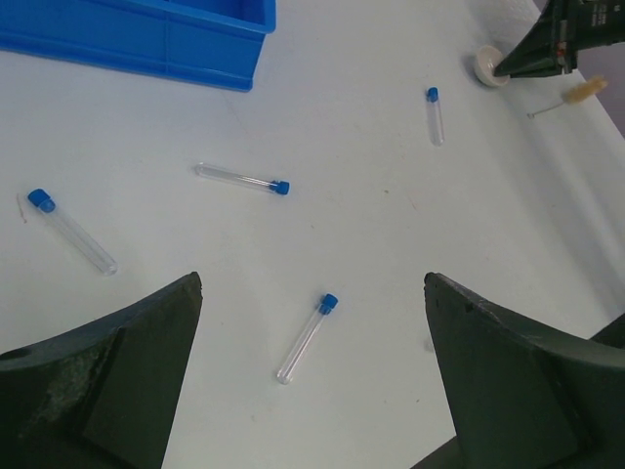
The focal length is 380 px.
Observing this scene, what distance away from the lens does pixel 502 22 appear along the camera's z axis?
64.7cm

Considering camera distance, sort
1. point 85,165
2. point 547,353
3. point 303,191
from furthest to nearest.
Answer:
point 303,191
point 85,165
point 547,353

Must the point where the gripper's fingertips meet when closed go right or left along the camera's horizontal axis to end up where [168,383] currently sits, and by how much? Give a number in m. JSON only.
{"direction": "left", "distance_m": 0.043}

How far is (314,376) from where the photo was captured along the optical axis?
32.9 centimetres

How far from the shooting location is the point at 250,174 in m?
0.375

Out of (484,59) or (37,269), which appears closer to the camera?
(37,269)

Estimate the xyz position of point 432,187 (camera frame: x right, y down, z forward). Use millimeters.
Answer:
(139, -60, 455)

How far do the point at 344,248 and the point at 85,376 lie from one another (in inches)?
12.48

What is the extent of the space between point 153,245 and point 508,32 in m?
0.667

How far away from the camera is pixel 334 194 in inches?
15.80

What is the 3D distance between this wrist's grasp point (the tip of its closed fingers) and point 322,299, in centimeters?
21.0

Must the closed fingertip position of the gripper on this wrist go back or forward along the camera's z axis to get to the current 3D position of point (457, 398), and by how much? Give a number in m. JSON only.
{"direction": "back", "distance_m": 0.035}

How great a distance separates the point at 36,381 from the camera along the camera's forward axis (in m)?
0.062

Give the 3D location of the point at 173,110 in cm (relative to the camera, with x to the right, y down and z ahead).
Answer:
(-13.9, -12.3, 36.9)

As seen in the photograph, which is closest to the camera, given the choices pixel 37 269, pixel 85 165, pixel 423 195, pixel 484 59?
pixel 37 269

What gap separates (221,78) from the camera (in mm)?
386

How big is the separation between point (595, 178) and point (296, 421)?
57.8cm

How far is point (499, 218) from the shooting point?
47.7cm

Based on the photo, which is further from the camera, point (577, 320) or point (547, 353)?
point (577, 320)

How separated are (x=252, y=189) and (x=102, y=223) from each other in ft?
0.437

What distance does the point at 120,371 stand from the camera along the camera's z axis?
8.8cm

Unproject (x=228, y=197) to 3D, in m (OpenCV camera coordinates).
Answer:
(-0.082, -0.037, 0.357)

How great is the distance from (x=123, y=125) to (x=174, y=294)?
0.939ft

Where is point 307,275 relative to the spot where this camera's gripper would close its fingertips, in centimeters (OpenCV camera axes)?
(-0.6, 1.7, 21.0)

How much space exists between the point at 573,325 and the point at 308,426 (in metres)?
0.355

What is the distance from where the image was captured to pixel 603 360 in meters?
0.066

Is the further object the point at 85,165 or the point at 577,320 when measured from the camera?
the point at 577,320
